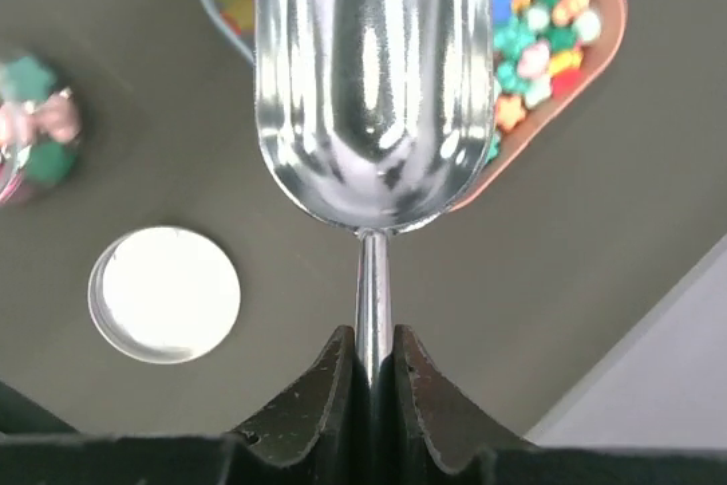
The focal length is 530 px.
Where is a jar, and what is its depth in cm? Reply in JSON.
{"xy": [20, 109], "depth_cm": 26.4}
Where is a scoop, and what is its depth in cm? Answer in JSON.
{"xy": [374, 32], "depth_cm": 11.4}
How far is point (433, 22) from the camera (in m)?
0.117
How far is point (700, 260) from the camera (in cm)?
45.3
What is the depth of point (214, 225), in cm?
32.7
